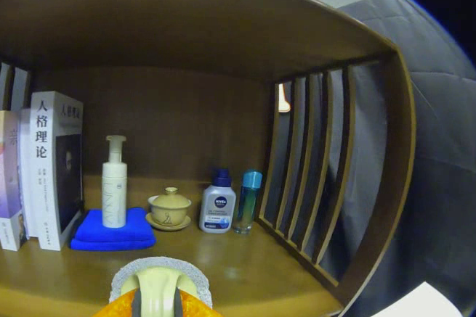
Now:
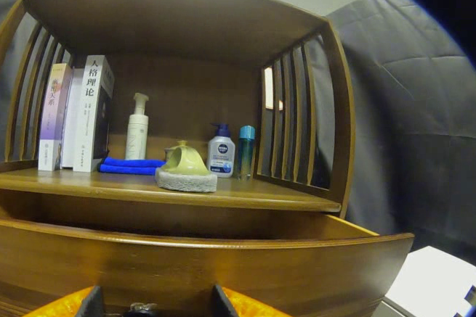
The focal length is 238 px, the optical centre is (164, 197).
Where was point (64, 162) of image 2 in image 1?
[30, 232]
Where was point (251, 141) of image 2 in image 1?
[255, 190]
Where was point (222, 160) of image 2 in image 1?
[219, 215]
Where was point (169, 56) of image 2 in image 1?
[154, 66]
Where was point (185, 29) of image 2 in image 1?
[174, 36]
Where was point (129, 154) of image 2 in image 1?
[106, 215]
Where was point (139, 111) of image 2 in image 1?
[115, 158]
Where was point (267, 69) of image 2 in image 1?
[284, 84]
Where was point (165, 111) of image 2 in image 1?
[150, 142]
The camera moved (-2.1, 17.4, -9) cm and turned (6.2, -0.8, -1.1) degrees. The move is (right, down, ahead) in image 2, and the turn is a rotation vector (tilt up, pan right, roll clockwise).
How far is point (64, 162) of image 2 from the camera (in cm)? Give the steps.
Same point in image 1: (30, 232)
Lens distortion: too large to triangulate
Depth ≈ 42.4 cm
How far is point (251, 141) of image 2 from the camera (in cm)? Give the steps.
Same point in image 1: (255, 190)
Lens distortion: too large to triangulate
Depth ≈ 49.0 cm
